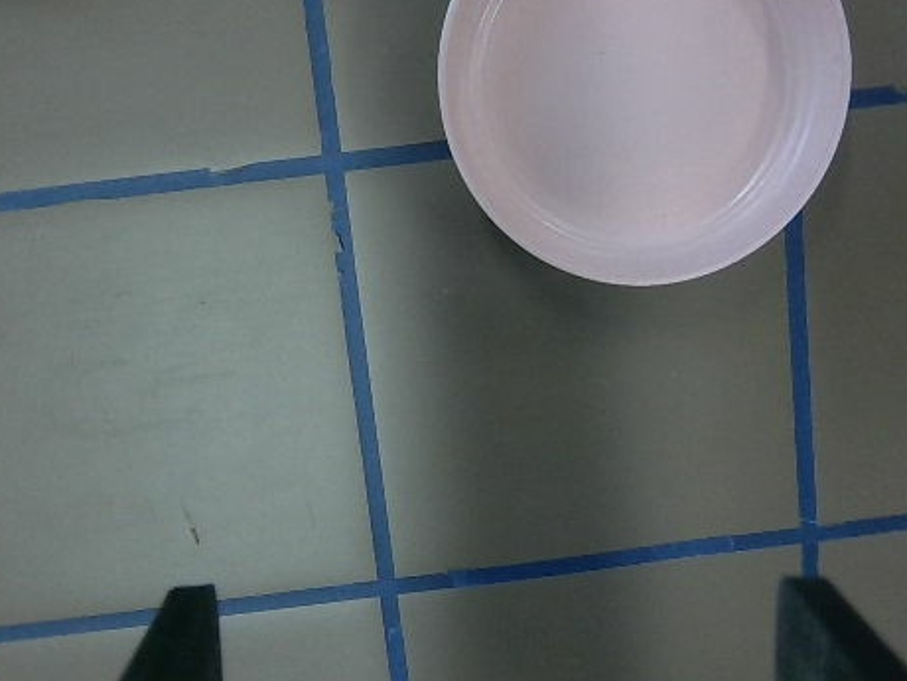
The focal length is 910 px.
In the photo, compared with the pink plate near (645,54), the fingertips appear lower.
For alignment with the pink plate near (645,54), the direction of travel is right.
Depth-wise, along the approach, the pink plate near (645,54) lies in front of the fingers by 32.5 centimeters.
